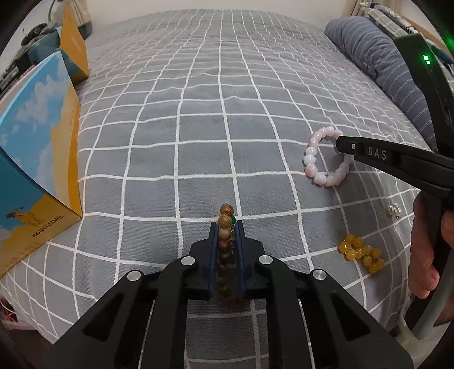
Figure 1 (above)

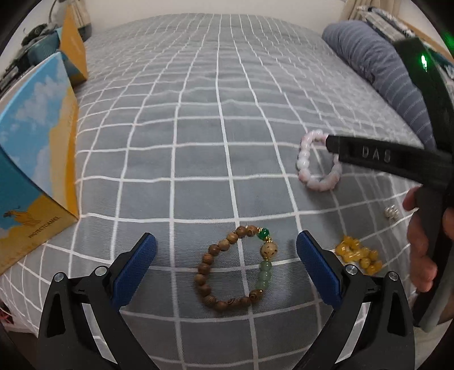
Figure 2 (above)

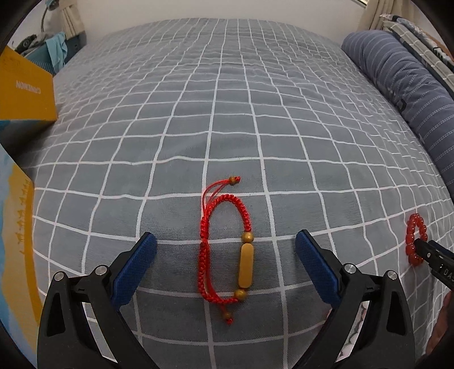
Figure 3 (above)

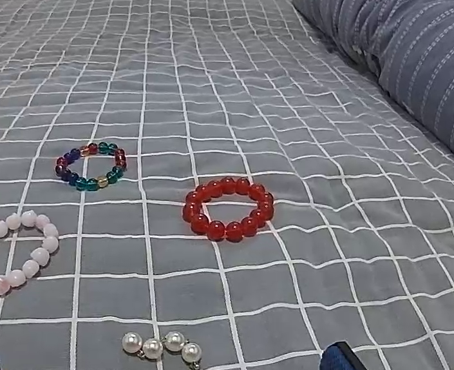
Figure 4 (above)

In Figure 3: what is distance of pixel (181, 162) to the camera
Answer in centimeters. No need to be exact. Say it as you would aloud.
Fifteen centimetres.
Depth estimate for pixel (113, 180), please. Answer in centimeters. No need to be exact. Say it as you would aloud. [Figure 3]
Fourteen centimetres.
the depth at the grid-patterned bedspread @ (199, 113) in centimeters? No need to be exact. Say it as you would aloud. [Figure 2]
Eighteen centimetres.
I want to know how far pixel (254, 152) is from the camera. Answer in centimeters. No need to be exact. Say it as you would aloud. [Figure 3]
Sixteen centimetres.
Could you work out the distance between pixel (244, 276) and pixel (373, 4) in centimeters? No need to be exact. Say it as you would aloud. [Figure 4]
Sixty-four centimetres.
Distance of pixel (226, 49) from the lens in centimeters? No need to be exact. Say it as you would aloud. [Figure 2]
Thirty-six centimetres.
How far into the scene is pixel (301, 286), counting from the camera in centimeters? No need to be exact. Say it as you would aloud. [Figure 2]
Ten centimetres.
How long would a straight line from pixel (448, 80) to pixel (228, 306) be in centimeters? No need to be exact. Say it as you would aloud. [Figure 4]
Forty-three centimetres.
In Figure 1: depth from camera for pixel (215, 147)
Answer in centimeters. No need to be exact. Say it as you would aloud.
Sixteen centimetres.
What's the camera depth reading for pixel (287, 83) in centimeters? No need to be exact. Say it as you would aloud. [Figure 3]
Twenty-seven centimetres.
